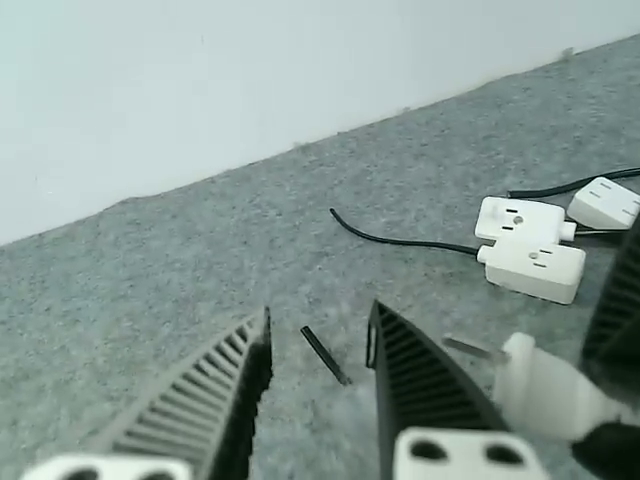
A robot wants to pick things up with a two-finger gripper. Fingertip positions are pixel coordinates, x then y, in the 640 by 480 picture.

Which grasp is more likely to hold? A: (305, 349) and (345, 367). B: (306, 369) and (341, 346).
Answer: B

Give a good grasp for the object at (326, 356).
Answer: [[305, 373], [343, 344]]

